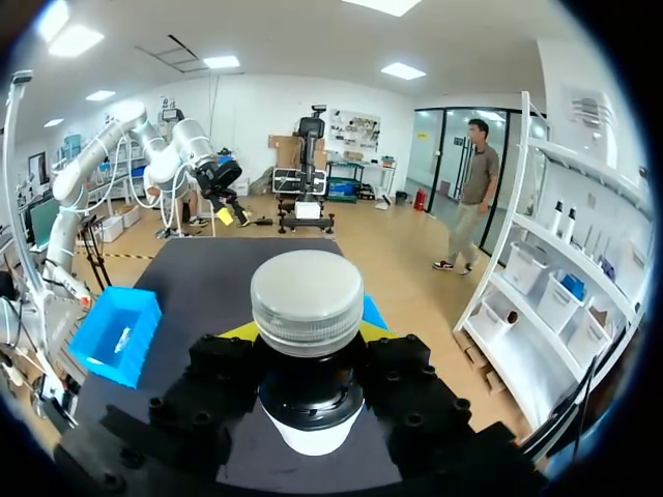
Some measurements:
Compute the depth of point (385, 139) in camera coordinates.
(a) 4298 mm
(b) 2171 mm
a
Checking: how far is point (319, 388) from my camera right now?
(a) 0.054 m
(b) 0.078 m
b
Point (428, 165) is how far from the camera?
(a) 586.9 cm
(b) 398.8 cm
b
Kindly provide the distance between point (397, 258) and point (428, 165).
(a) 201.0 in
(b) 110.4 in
b
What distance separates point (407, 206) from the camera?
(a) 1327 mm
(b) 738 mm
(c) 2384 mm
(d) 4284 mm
d
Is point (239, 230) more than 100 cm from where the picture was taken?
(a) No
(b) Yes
b
